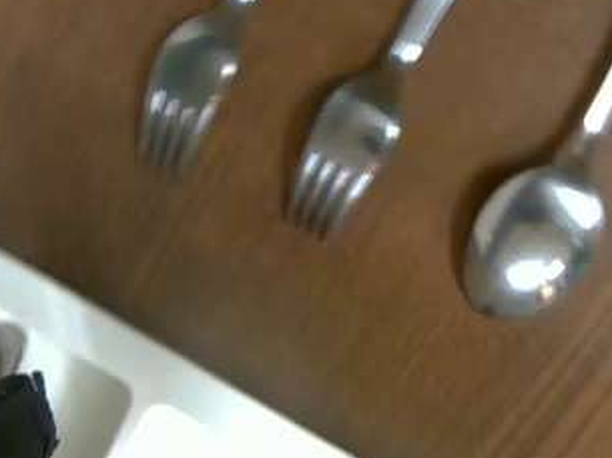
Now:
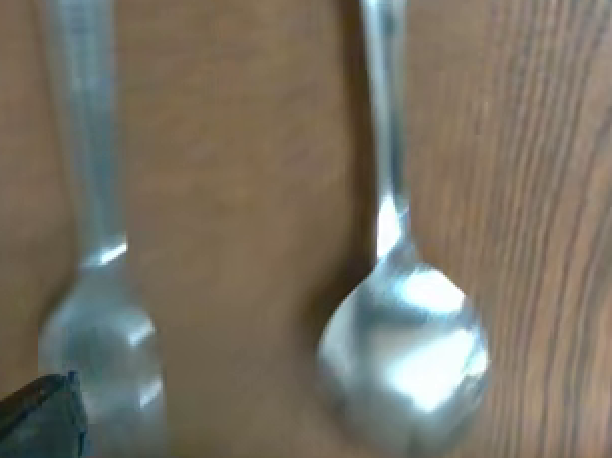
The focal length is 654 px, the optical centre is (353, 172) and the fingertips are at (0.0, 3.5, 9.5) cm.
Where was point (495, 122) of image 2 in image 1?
out of view
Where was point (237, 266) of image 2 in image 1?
[467, 121]
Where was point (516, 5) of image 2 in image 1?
out of view
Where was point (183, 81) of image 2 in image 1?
out of view
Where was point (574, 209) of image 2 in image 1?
out of view
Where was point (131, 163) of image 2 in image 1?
[446, 24]
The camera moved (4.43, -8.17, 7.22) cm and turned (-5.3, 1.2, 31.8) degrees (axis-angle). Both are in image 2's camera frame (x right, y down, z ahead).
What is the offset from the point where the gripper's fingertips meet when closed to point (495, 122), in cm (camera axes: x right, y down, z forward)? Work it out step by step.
Match in image 1: out of view, so can't triangulate
Depth by eye ≈ 15.6 cm
Right of the camera = (x − centre x) × depth / focal length = (495 − 353) × 15.6 / 654 = 3.4 cm
Down from the camera = (y − centre y) × depth / focal length = (122 − 172) × 15.6 / 654 = -1.2 cm
Offset = (right, down, depth) − fingertips = (3.4, -1.2, 15.6) − (0.0, 3.5, 9.5) = (3.4, -4.7, 6.1) cm
Between the fingers? no
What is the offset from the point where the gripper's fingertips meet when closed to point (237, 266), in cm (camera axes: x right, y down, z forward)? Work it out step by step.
Match in image 1: (467, 121)
Lens distortion: small
Without the rotation = (467, 121) rotated by (5.3, -1.2, -31.8) degrees = (394, 13)
Parallax in y = 13 − 266 = -253 px
Pixels from centre = 13 − 172 = -159 px
Depth = (focal length × move down − pixels from centre × move ahead) / parallax = (654 × (-8.17) − (-159) × 7.22) / (-253) = (-5343.18 − (-1147.98)) / (-253) = -4195.2 / (-253) = 16.6 cm
Right of the camera = (x − centre x) × depth / focal length = (237 − 353) × 16.6 / 654 = -2.9 cm
Down from the camera = (y − centre y) × depth / focal length = (266 − 172) × 16.6 / 654 = 2.4 cm
Offset = (right, down, depth) − fingertips = (-2.9, 2.4, 16.6) − (0.0, 3.5, 9.5) = (-2.9, -1.1, 7.1) cm
Between the fingers? no
